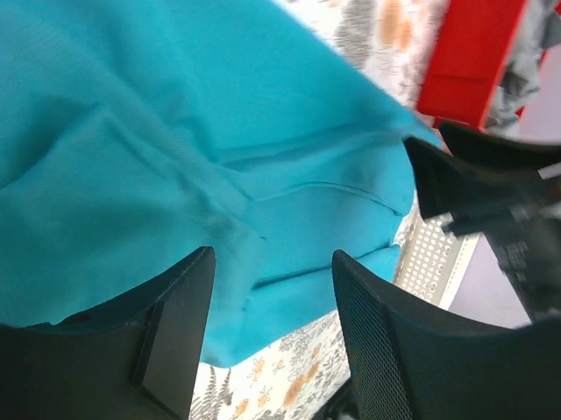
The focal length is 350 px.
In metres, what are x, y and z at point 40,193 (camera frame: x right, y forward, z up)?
(-0.082, 0.120, 0.007)

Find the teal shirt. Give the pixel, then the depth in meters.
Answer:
(175, 131), 0.148 meters

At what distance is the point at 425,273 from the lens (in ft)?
1.964

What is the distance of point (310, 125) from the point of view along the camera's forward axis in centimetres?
24.9

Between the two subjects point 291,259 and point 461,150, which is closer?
point 291,259

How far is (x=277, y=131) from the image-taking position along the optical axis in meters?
0.222

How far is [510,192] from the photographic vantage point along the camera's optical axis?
0.748 ft

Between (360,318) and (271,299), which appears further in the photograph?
(271,299)

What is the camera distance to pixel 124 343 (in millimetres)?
62

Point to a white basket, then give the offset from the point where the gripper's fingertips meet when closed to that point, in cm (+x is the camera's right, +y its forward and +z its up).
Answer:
(434, 254), offset (27.5, 43.3, -5.2)

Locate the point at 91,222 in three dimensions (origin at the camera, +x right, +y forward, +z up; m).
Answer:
(-0.074, 0.138, -0.004)

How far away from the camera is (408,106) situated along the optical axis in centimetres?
39.8

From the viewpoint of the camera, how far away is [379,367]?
0.079m

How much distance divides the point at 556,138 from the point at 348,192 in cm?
58.9

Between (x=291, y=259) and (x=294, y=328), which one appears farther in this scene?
(x=294, y=328)

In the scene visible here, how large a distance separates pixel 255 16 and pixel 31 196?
0.420 feet

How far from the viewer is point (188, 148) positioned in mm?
155

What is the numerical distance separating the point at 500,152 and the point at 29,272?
0.336 meters

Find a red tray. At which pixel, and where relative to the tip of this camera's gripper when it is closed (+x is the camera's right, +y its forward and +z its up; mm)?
(465, 62), offset (212, 225, 184)

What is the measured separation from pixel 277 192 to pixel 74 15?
0.489 ft
